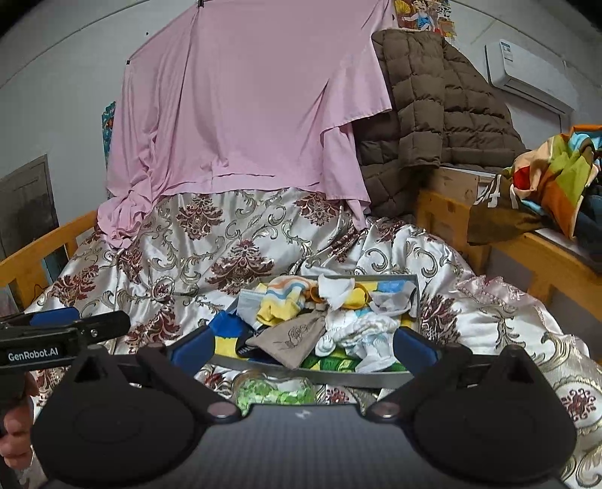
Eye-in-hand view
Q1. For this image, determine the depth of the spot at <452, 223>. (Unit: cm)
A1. 59.2

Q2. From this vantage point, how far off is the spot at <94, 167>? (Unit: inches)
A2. 42.4

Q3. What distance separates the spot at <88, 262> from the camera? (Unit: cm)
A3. 61.1

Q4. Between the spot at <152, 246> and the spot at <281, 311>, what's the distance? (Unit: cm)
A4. 47.0

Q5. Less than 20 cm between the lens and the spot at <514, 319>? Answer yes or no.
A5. no

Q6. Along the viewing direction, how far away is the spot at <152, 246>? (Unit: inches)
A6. 27.0

